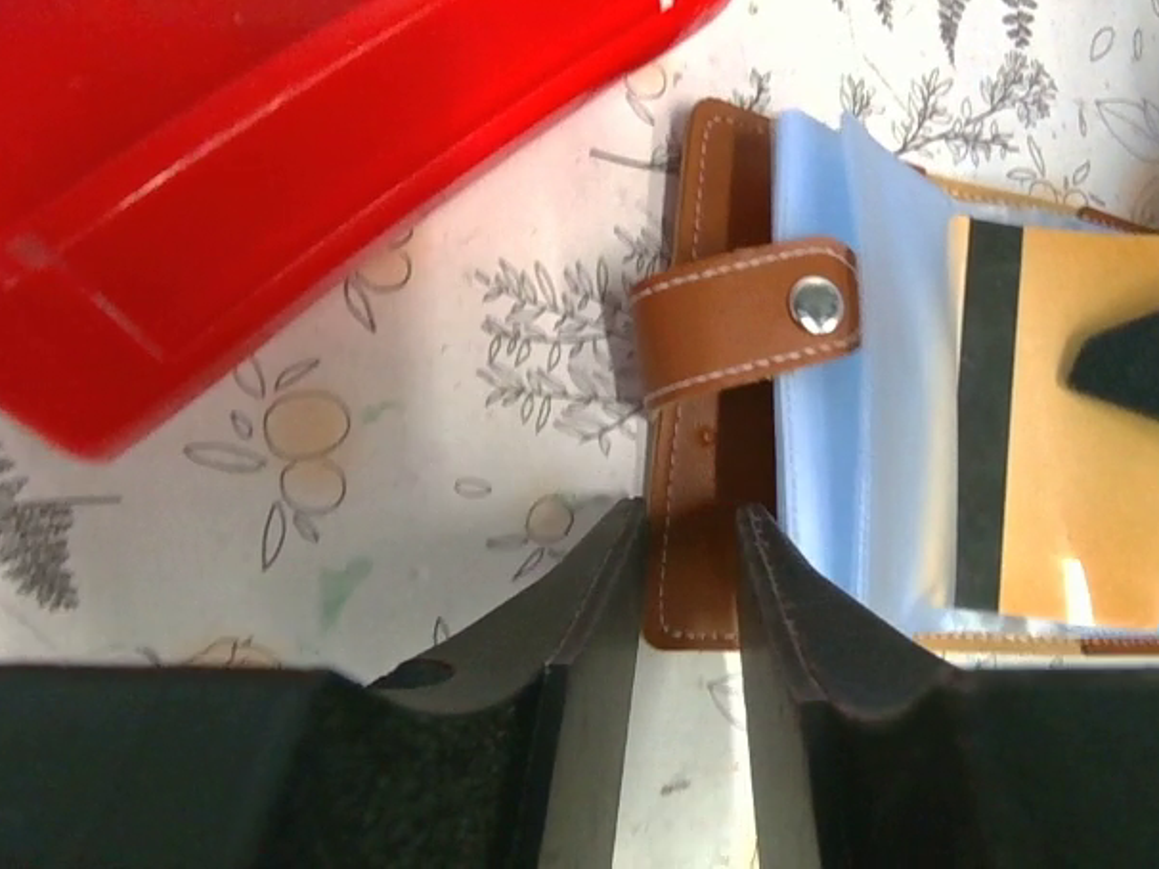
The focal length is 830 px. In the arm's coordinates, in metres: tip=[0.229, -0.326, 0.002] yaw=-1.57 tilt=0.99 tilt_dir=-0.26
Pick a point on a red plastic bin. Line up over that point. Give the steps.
Red plastic bin: pixel (182, 117)
Going straight down, the gripper lands at: (684, 520)
Offset right in the picture ≈ -0.075 m
Offset up in the picture ≈ 0.047 m
Picture right, in the arm's axes = (cos(yaw), sin(yaw)) = (cos(-1.57), sin(-1.57)) = (0.001, -1.000)
Picture up, in the arm's axes = (-sin(yaw), cos(yaw)) = (1.000, 0.001)
Move = offset right × picture right + offset up × picture up = -0.075 × (0.001, -1.000) + 0.047 × (1.000, 0.001) = (0.047, 0.075) m
New position = tip + move = (0.229, -0.326) + (0.047, 0.075) = (0.276, -0.251) m
Length of the move = √(0.047² + 0.075²) = 0.089 m
Lined up to begin with (within 0.02 m)? 0.089 ≥ 0.02, so no
